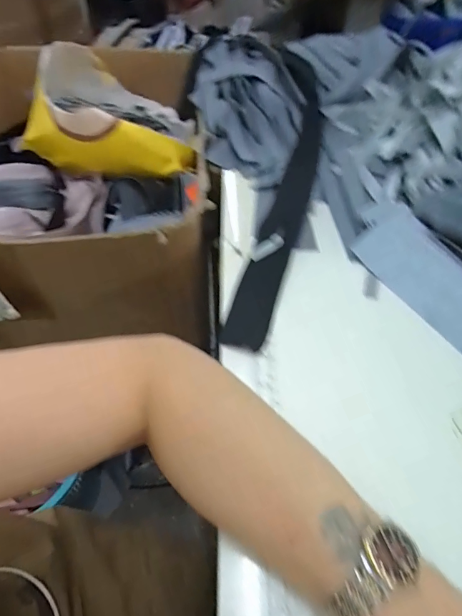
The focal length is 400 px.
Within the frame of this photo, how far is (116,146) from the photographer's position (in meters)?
0.567

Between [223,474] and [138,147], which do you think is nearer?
[223,474]

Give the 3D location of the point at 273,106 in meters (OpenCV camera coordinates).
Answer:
(0.056, -0.264, 0.521)

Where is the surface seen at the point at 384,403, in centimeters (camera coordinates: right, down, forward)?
(11.7, 7.3, 30.4)

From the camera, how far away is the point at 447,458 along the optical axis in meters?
0.275

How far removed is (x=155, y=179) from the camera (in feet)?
1.981

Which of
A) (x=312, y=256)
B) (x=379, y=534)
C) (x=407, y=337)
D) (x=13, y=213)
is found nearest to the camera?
(x=379, y=534)

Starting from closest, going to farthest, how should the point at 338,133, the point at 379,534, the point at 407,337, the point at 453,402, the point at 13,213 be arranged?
the point at 379,534
the point at 453,402
the point at 407,337
the point at 338,133
the point at 13,213

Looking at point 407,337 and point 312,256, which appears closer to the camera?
point 407,337

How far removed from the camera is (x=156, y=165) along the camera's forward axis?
0.595 metres

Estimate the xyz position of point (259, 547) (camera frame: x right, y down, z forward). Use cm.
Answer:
(1.5, 12.7, 21.1)

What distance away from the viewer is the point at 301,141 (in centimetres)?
49.6

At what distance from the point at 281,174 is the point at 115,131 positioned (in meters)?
0.259

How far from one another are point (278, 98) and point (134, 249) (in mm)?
304

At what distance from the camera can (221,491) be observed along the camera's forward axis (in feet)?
0.715

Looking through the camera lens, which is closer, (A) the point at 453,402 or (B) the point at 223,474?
(B) the point at 223,474

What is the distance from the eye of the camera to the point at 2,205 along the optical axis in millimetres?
552

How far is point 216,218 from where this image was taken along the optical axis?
1.347ft

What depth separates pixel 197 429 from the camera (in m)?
0.224

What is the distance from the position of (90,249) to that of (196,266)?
0.103 meters

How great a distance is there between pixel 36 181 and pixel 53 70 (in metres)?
0.189

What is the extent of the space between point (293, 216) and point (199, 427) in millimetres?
263

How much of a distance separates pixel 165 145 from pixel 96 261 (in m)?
0.280
